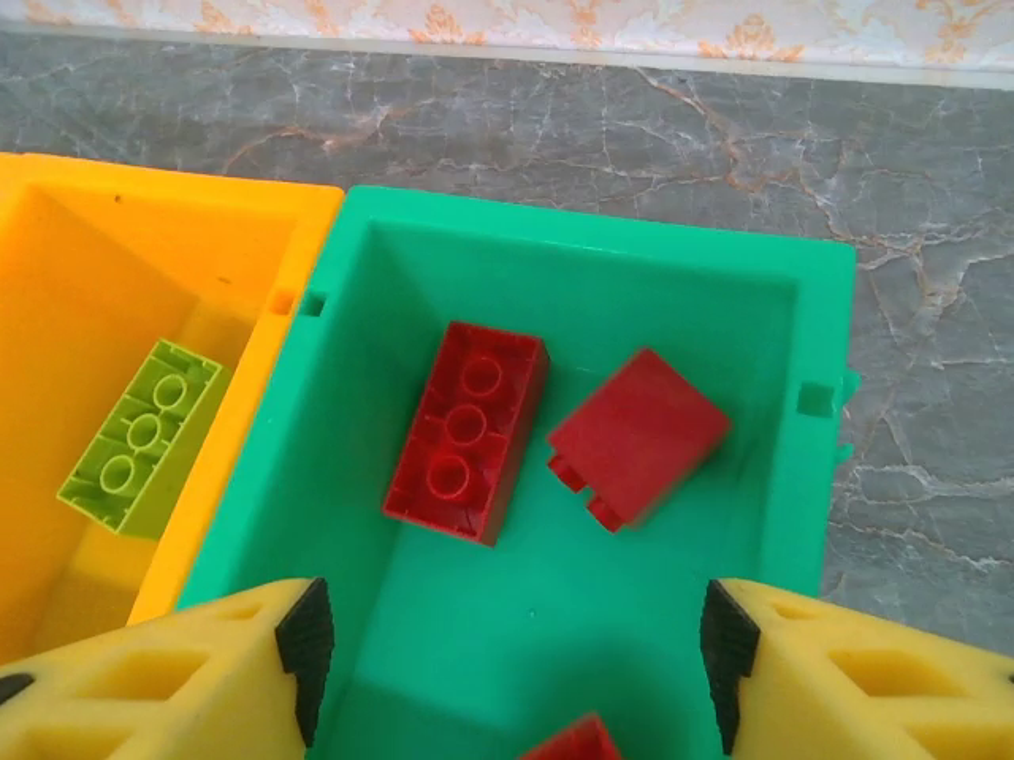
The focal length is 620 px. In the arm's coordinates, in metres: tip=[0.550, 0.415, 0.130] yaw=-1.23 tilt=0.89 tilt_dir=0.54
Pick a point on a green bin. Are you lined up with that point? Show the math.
Green bin: pixel (792, 477)
Going straight down, the gripper lands at: (596, 624)
Gap right in the picture ≈ 0.046 m
Gap up in the picture ≈ 0.023 m
Picture right, in the arm's axes = (cos(yaw), sin(yaw)) = (cos(-1.23), sin(-1.23)) = (0.334, -0.942)
Picture up, in the arm's axes = (-sin(yaw), cos(yaw)) = (0.942, 0.334)
Move = gap right × picture right + gap up × picture up = 0.046 × (0.334, -0.942) + 0.023 × (0.942, 0.334) = (0.037, -0.036) m
Target = tip + move = (0.550, 0.415) + (0.037, -0.036) = (0.587, 0.379) m
Length of the move = √(0.037² + (-0.036)²) = 0.052 m
Lined up (within 0.02 m)? 0.052 ≥ 0.02, so no
